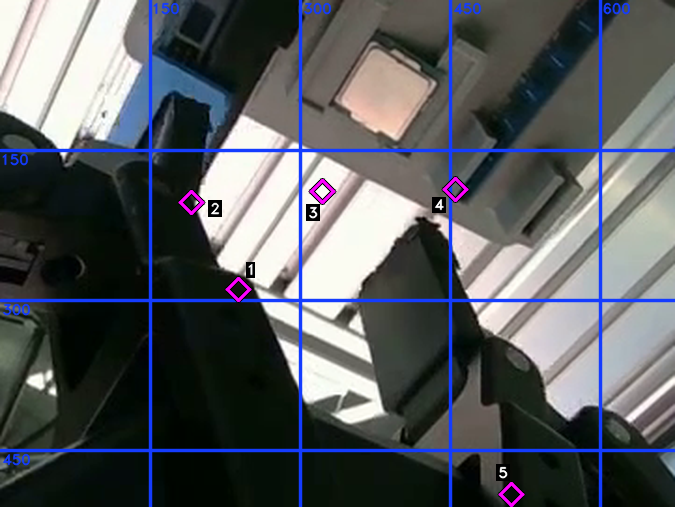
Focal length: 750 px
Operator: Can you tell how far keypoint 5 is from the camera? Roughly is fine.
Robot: 0.09m
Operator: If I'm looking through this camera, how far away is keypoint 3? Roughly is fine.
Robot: 0.36m
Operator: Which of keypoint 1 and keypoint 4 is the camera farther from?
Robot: keypoint 4
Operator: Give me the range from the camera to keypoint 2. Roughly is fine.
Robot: 0.11m
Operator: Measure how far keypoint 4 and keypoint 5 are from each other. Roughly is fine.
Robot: 0.25m
